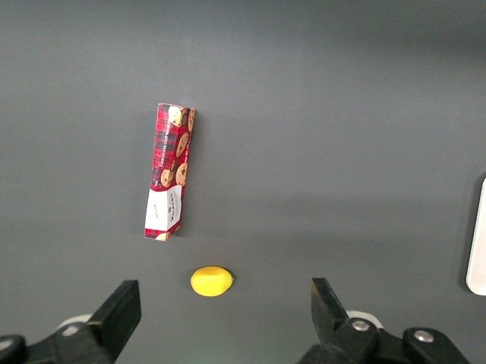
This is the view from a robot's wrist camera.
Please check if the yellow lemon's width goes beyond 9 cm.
no
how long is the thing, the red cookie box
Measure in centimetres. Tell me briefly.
22.5 cm.
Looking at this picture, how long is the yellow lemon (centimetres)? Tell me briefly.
It measures roughly 8.1 cm.
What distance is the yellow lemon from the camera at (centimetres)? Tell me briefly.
Estimated at 56.2 cm.
